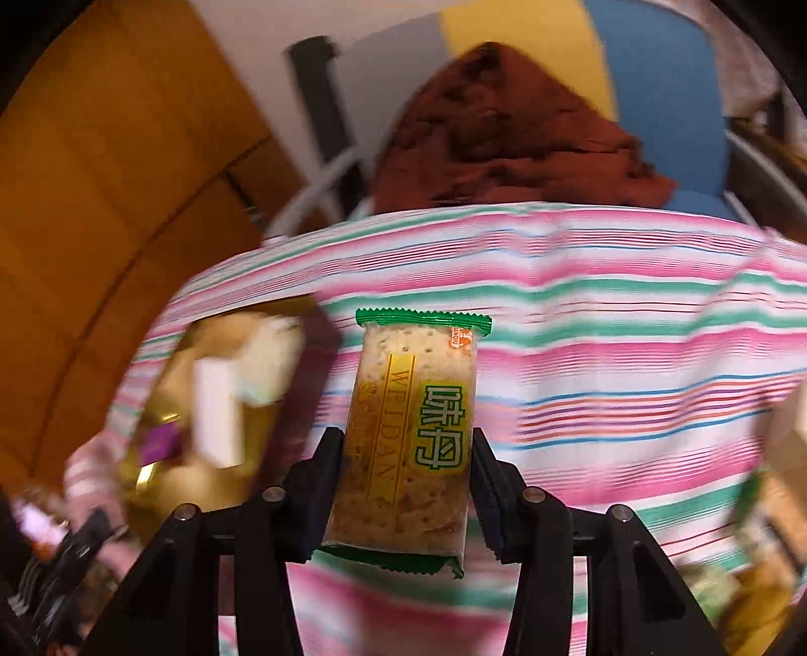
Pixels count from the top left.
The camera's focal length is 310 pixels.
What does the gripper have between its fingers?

A packaged cracker or biscuit

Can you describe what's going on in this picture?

A black two-fingered gripper is above a table covered with a striped pink, green and white cloth, with a wrapped snack between its fingers. An open box with a gold-coloured inside sits on the left, and a few blurry items are at the right edge. Behind the table is a chair with grey, yellow and blue sections and a reddish-brown cloth on it.

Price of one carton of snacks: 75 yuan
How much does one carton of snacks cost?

One carton of snacks costs 75 yuan.

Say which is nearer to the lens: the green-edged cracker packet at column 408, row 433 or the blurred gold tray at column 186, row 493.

The green-edged cracker packet.

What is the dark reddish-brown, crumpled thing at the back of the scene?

A piece of cloth or clothing

